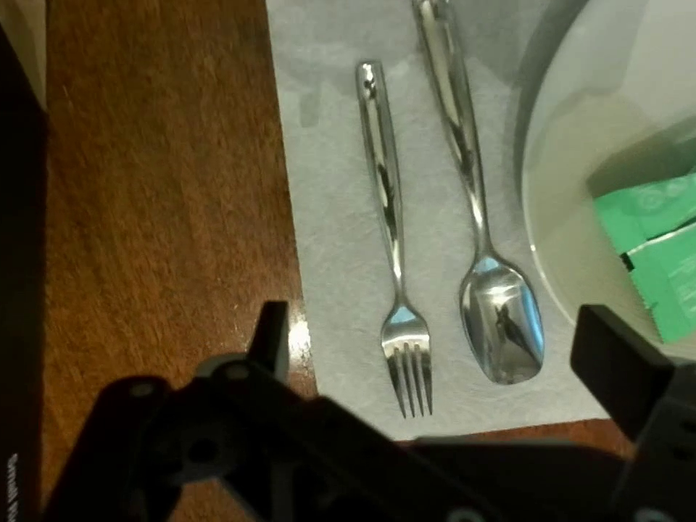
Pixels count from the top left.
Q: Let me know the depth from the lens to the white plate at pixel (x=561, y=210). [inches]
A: 10.0 in
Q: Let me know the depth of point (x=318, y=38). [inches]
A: 9.8 in
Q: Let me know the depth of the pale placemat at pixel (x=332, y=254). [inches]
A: 10.9 in
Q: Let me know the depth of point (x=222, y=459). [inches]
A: 4.5 in
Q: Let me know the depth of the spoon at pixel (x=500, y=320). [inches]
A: 10.8 in
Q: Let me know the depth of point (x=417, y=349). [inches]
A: 11.3 in
